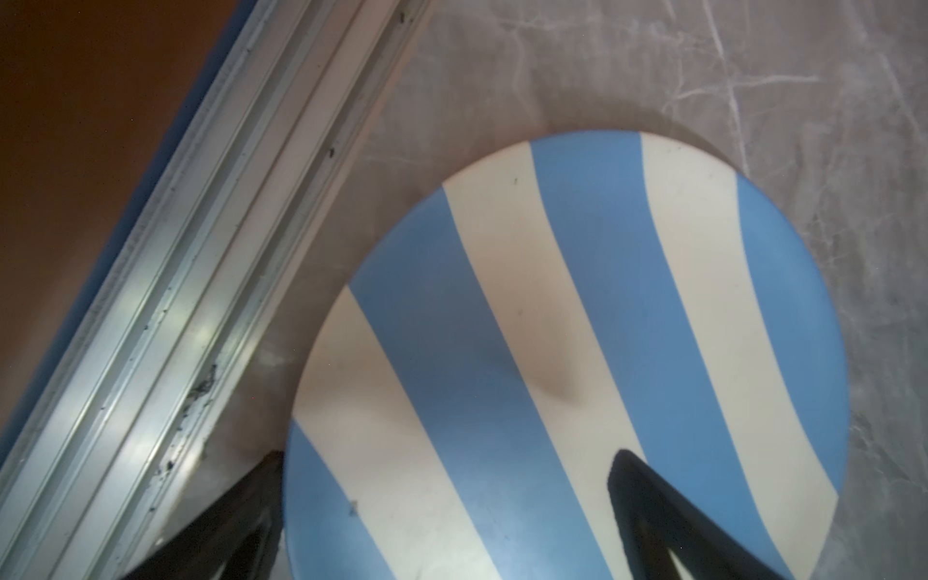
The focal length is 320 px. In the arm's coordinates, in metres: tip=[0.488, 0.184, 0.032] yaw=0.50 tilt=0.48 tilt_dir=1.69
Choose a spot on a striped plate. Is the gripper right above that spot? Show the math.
Striped plate: at (591, 305)
Going straight down, the gripper lands at: (450, 457)
Offset right in the picture ≈ 0.047 m
Offset up in the picture ≈ 0.044 m
Picture right, in the arm's axes = (cos(yaw), sin(yaw)) = (cos(0.50), sin(0.50)) = (0.878, 0.479)
Picture up, in the arm's axes = (-sin(yaw), cos(yaw)) = (-0.479, 0.878)
Move = offset right * picture right + offset up * picture up = 0.047 * (0.878, 0.479) + 0.044 * (-0.479, 0.878) = (0.020, 0.061) m
New position = tip + move = (0.488, 0.184) + (0.020, 0.061) = (0.508, 0.245) m
Length of the move = sqrt(0.020^2 + 0.061^2) = 0.064 m
Lined up (within 0.02 m)? 0.064 >= 0.02, so no
